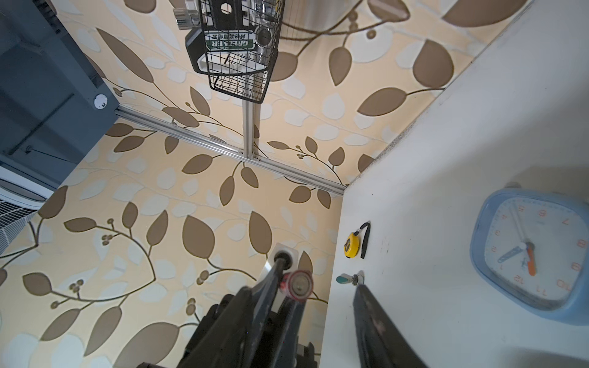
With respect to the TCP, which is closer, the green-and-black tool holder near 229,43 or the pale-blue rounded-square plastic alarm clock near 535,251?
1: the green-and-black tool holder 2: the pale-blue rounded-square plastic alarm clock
2
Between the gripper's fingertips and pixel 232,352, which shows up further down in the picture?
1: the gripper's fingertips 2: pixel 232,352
2
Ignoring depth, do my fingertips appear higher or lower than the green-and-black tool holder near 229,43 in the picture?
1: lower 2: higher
1
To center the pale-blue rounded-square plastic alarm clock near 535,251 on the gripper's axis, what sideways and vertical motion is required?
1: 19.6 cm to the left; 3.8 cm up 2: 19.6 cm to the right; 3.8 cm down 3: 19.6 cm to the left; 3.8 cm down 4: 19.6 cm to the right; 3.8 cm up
2
